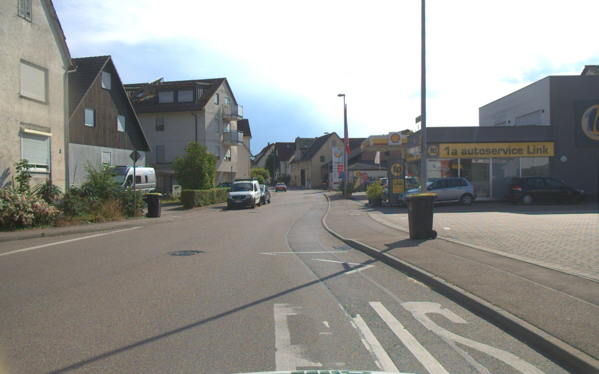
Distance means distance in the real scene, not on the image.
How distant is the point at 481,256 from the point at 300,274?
11.3ft

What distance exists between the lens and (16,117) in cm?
1906

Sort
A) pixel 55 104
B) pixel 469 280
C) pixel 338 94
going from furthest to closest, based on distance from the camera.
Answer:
pixel 338 94, pixel 55 104, pixel 469 280

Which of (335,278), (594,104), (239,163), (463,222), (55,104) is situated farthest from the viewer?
(239,163)

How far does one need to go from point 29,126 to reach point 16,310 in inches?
637

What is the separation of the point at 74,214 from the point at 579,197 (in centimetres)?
2464

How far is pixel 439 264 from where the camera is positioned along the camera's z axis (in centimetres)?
850

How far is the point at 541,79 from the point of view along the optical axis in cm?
3027

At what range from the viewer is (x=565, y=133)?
29.2 meters

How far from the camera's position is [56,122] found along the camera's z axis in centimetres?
2179

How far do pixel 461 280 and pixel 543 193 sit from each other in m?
22.5

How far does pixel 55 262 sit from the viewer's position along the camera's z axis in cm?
986

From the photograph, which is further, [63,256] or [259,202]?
[259,202]

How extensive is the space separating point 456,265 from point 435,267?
1.39 ft

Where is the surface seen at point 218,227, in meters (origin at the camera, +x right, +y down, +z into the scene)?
(-2.94, 1.43, 17.21)

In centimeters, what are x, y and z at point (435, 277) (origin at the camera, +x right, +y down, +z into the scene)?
(199, 136, 767)

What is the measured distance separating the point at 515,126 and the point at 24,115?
2515cm

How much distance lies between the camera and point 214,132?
5328 cm

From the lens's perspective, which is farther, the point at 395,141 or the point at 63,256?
the point at 395,141

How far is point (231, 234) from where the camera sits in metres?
15.0

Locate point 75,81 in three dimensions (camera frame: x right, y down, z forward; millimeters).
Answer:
(-15906, -6821, 35049)

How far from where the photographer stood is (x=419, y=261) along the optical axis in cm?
893

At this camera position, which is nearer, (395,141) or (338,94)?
(338,94)
